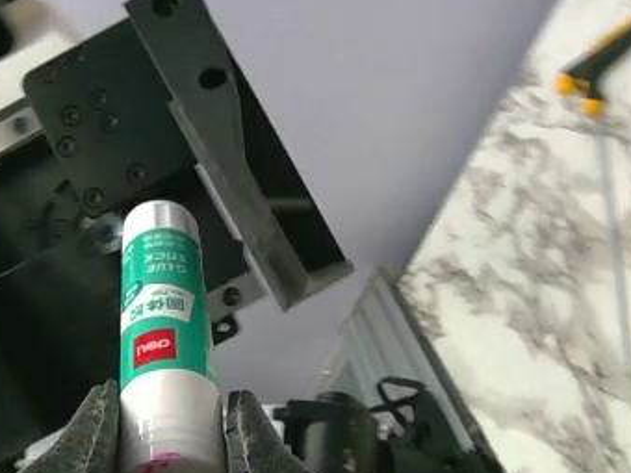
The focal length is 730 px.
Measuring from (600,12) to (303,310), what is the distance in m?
0.405

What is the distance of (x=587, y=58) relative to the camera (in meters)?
0.580

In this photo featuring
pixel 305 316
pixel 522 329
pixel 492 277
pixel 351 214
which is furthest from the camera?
pixel 305 316

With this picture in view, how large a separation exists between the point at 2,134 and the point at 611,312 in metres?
0.401

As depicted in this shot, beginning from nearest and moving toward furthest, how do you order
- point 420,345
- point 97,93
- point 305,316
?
point 97,93, point 420,345, point 305,316

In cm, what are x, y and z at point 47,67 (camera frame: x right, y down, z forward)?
(-8.1, -5.1, 21.8)

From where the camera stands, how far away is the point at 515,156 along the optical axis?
65.1 cm

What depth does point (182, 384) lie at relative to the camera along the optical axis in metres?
0.126

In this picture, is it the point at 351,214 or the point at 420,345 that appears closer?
the point at 420,345

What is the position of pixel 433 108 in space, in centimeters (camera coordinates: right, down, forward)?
(11.1, -12.2, 73.9)

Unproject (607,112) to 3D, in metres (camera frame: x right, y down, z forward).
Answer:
(0.206, -0.087, 0.562)

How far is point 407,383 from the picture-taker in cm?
62.2

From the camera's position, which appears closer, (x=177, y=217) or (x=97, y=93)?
(x=177, y=217)

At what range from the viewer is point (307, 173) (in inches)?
29.39

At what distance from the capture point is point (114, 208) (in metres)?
0.214

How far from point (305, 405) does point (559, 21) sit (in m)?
0.389

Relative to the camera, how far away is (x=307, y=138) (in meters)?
0.730

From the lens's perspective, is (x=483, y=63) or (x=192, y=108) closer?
(x=192, y=108)

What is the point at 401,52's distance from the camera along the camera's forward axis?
0.710m

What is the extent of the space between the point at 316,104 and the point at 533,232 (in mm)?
243

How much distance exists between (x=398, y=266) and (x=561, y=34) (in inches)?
11.08

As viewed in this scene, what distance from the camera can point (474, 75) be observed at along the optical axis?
73.1 centimetres

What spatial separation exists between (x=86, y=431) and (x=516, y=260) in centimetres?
52.5
